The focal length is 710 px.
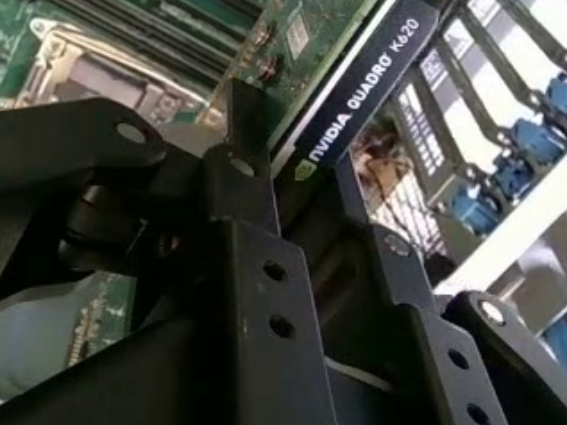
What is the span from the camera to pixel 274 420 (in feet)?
0.23

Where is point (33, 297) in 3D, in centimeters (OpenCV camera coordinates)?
(-3.6, 1.2, 10.0)

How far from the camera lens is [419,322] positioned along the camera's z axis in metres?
0.10

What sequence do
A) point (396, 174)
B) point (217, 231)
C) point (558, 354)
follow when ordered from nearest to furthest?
point (217, 231), point (396, 174), point (558, 354)

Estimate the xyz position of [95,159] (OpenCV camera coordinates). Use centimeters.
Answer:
(-2.7, -0.8, 10.0)

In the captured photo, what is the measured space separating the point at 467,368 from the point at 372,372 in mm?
14

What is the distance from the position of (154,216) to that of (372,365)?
40 mm

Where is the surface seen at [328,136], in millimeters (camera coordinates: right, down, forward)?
(8, -14, 133)

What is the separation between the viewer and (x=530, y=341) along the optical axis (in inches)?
4.45

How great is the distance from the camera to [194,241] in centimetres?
10.5

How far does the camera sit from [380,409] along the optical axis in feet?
0.29

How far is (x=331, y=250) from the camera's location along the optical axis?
127 mm

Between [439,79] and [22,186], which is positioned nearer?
[22,186]

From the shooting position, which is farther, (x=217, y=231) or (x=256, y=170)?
(x=256, y=170)

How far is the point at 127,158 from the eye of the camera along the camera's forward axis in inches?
4.14

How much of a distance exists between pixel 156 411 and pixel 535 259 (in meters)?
0.47

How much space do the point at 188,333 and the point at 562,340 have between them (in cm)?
43.9

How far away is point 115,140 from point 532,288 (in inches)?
17.84

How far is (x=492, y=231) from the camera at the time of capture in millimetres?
280

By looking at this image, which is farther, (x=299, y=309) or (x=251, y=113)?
(x=251, y=113)

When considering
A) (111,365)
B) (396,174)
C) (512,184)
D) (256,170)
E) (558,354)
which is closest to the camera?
(111,365)

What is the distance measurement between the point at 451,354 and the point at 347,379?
15 millimetres

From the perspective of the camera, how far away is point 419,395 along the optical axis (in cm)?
8.8
